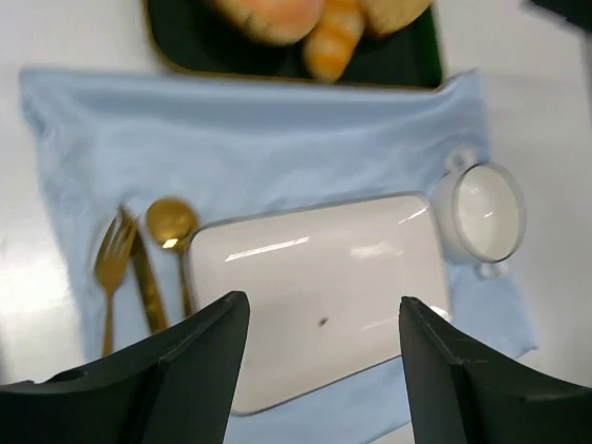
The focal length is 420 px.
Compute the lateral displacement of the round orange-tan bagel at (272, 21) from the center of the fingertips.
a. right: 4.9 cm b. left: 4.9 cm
b.

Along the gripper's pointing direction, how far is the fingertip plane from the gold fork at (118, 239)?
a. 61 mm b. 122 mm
b.

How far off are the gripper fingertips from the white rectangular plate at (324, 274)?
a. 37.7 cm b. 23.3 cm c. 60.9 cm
b.

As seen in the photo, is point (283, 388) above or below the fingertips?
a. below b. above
a.

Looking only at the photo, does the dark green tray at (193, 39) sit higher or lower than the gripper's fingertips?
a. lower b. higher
b.

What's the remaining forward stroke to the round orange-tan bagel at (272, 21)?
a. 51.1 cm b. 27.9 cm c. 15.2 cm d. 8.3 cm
b.

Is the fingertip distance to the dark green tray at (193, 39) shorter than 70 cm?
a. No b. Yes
b.

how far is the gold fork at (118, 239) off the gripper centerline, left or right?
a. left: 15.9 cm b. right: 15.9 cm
a.

